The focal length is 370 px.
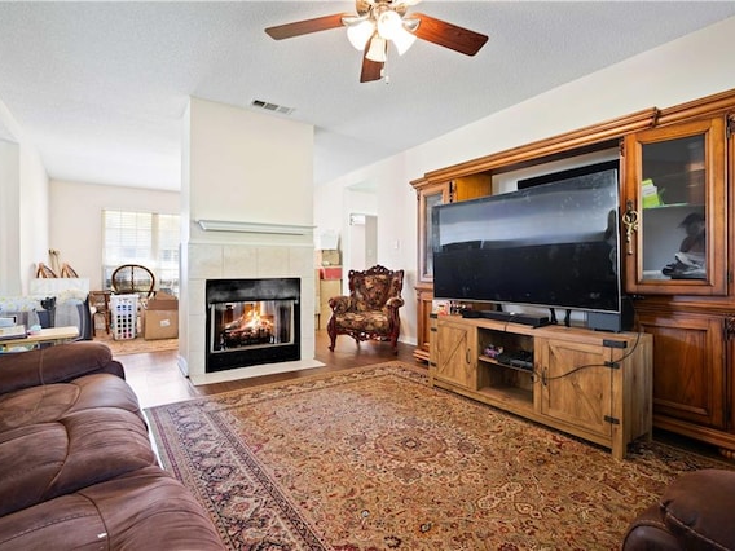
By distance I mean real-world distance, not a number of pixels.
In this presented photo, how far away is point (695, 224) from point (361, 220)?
546 centimetres

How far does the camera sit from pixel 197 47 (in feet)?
8.42

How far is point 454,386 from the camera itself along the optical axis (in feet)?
9.76

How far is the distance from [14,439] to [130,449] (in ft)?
1.27

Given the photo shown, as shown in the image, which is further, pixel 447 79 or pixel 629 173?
pixel 447 79

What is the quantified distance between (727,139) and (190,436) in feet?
11.4

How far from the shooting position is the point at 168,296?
530 centimetres

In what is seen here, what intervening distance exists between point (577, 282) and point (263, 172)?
297cm

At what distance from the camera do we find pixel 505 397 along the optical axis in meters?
2.66

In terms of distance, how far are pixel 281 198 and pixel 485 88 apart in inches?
85.9

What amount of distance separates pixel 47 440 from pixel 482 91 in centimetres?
363

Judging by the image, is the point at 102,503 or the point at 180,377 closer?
the point at 102,503

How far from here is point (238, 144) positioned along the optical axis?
3.63m

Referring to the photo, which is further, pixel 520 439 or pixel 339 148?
pixel 339 148

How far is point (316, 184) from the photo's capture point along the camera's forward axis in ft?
22.8

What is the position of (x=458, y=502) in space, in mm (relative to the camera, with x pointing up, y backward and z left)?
(-980, -1622, -391)

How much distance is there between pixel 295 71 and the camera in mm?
2930

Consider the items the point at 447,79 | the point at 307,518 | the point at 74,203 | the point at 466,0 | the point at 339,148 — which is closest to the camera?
the point at 307,518

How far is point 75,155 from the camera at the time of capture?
5.08 metres

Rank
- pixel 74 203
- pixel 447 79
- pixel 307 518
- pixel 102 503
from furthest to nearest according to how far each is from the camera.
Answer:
pixel 74 203 > pixel 447 79 > pixel 307 518 > pixel 102 503

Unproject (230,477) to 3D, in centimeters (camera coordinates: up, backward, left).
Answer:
(-98, -178, 66)

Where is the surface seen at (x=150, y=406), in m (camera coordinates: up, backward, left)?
(-0.96, -2.67, 1.59)

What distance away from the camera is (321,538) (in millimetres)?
1395
